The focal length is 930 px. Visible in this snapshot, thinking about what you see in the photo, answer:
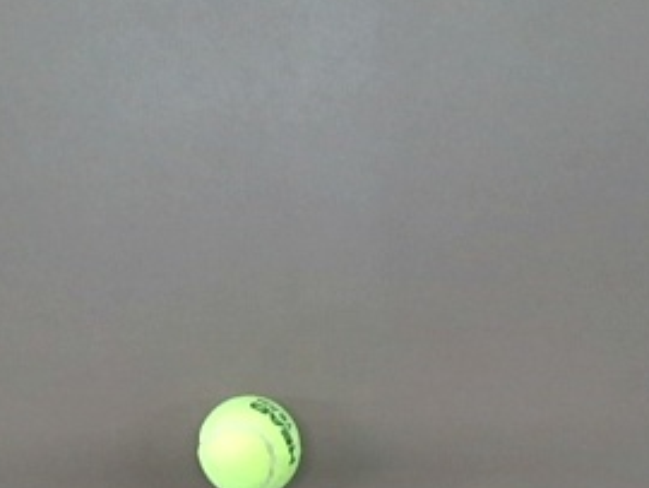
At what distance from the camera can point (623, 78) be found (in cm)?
62.4

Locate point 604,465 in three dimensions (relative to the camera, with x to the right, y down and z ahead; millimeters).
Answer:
(191, 152, 632)

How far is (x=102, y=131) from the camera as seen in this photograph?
2.003ft

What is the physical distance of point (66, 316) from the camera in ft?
2.012

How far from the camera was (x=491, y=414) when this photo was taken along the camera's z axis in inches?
24.71

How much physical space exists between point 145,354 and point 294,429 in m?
0.114

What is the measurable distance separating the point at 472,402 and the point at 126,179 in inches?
10.76

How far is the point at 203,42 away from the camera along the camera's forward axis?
0.611 m

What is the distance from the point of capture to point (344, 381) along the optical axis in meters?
0.622

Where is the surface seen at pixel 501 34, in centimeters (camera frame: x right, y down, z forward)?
(11.0, -12.9, 61.9)

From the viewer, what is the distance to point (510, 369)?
2.057 ft

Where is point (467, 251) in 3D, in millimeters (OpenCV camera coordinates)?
(93, 7, 623)

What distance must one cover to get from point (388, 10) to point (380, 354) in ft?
0.719

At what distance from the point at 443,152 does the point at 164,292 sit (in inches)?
7.98

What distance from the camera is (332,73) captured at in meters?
0.616

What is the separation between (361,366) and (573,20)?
0.842 ft

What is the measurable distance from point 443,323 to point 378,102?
149mm

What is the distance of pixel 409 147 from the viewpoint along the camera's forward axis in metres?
0.619
